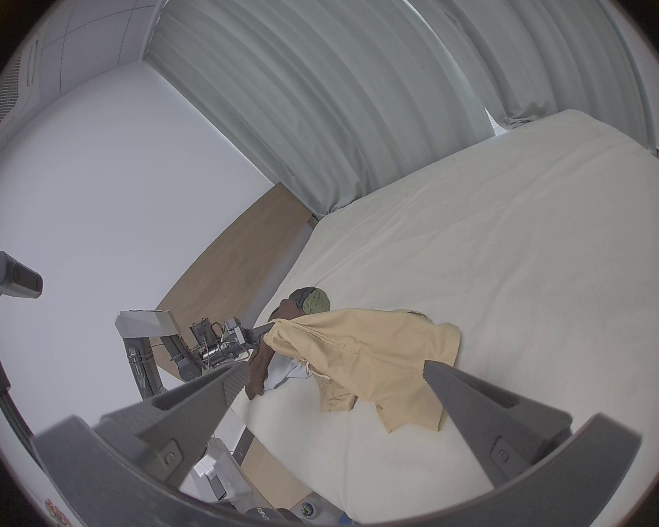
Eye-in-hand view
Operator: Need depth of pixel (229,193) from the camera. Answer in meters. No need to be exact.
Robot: 1.25
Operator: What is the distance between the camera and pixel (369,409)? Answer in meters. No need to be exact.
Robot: 0.34
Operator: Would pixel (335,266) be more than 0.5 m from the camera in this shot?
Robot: Yes
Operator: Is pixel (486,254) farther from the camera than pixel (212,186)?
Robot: No
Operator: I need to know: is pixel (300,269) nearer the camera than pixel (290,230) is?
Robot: Yes
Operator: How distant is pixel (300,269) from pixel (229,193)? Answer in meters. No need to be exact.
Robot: 0.79
